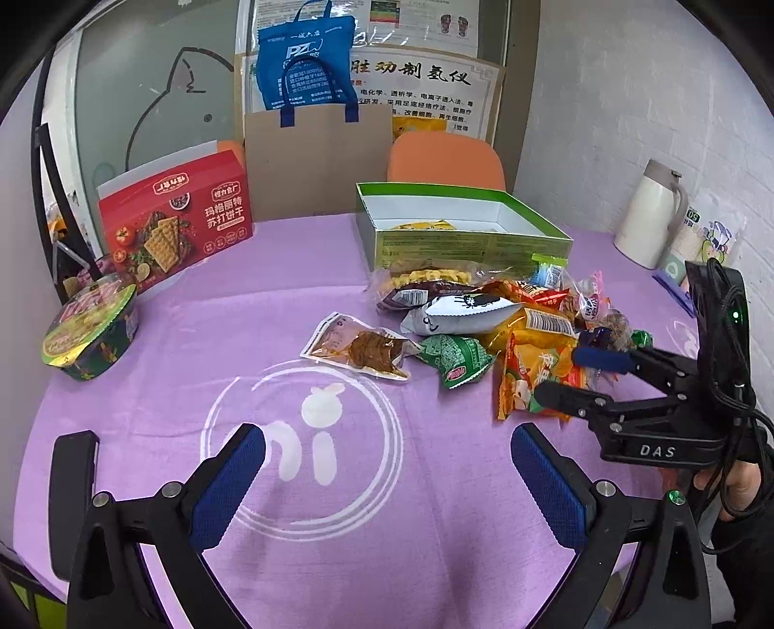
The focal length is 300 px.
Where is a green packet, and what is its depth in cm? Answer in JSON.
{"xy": [455, 358], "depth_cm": 21.9}
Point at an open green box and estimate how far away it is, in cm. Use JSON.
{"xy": [465, 242], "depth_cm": 31.9}
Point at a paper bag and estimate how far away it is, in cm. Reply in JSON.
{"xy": [315, 160], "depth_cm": 69.8}
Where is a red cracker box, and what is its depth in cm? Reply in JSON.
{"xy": [179, 213], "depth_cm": 31.0}
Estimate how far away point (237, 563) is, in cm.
12.6
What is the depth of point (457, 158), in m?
0.701
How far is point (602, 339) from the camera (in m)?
0.225
